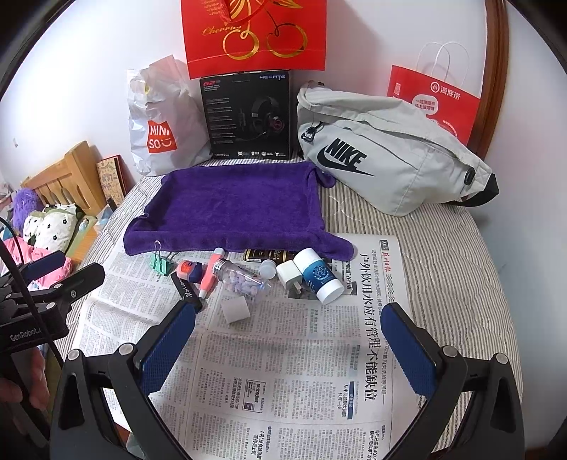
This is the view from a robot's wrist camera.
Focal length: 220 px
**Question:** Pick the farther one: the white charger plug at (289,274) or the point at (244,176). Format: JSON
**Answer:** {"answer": "point at (244,176)"}

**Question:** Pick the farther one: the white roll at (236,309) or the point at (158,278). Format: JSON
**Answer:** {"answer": "point at (158,278)"}

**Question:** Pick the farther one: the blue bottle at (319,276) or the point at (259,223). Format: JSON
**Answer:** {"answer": "point at (259,223)"}

